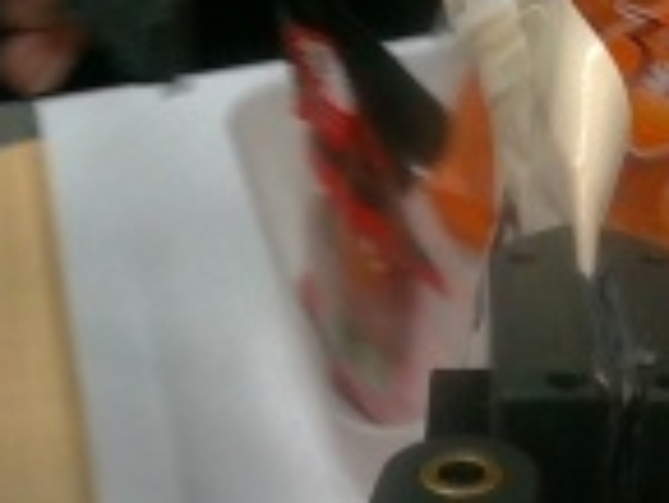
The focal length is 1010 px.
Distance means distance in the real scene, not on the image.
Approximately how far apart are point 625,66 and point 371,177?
0.131 metres

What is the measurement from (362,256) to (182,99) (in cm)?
27.2

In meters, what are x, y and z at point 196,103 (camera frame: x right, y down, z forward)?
(-0.070, -0.078, 0.545)

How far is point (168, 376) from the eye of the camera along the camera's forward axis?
0.402 metres

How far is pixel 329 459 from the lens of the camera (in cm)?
36.5

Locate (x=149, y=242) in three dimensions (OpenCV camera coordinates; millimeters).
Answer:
(-80, -4, 464)

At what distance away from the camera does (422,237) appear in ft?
0.968

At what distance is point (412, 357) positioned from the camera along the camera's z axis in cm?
31.1

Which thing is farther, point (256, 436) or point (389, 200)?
point (256, 436)

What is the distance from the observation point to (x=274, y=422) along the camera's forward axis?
14.93 inches

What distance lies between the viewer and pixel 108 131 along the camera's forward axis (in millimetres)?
531

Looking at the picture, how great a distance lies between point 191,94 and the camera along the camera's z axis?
55.3 centimetres

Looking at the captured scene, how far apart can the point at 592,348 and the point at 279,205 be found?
28.9 cm

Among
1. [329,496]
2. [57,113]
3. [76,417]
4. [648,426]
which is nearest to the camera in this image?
[648,426]

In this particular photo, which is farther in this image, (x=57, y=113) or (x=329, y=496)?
(x=57, y=113)

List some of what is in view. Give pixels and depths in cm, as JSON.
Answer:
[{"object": "pouch", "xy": [555, 99], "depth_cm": 10.8}]

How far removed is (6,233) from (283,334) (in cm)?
16.8

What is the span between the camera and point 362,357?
0.317m
